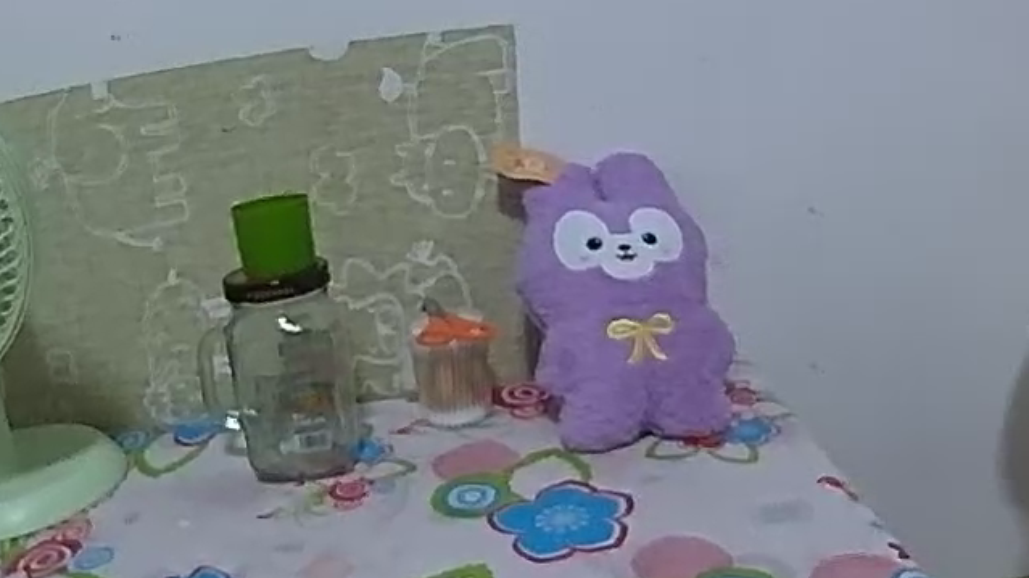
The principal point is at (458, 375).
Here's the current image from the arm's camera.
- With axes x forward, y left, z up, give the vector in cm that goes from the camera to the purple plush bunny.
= (66.8, -10.6, 9.2)
